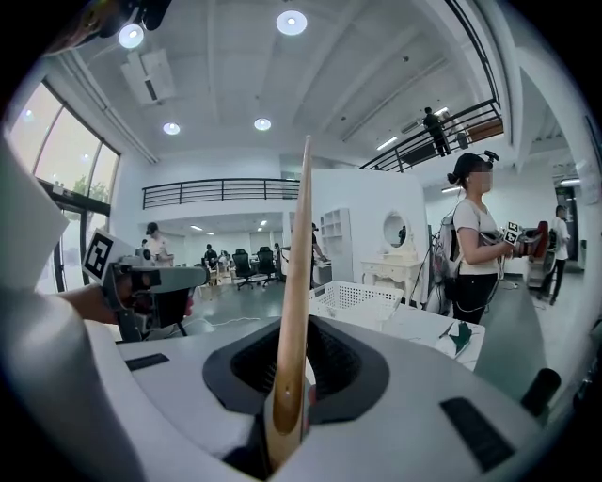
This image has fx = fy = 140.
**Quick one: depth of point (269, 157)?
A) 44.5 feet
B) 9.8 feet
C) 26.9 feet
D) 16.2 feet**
D

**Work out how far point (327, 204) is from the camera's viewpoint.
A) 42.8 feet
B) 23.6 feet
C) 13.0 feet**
C

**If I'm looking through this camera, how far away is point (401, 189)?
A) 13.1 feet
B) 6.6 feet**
B

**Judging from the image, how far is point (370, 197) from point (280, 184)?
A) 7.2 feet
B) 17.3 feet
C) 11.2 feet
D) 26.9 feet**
C

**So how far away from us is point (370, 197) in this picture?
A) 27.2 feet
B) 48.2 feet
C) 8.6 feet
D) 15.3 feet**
C

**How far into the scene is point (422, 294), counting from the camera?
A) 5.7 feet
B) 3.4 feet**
A

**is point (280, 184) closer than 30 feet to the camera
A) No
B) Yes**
B

